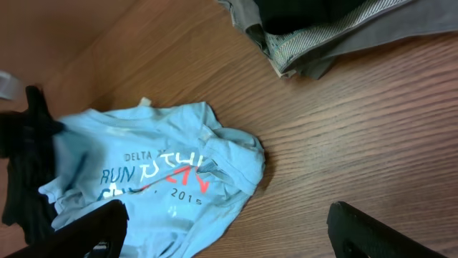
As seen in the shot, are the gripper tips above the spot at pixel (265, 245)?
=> Yes.
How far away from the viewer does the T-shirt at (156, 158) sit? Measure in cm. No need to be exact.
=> 41 cm.
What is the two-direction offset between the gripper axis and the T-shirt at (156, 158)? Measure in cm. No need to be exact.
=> Left by 13 cm, down by 15 cm.
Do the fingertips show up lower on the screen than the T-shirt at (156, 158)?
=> Yes.
